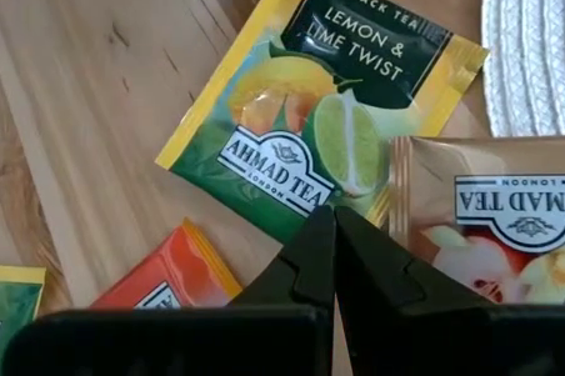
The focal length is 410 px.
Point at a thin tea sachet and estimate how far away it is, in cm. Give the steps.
Location: (344, 75)
Edges: (249, 220), (390, 3)
Size in the image = √((390 - 249)² + (220 - 3)²) = 259 px
True size ≈ 7.5 cm
Depth = focal length · true size / size in the image = 410 · 7.5 / 259 = 11.9 cm
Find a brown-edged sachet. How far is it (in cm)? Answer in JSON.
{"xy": [546, 219], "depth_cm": 9.3}
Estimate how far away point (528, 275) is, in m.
0.09
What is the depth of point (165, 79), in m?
0.14
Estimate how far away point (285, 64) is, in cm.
12.3
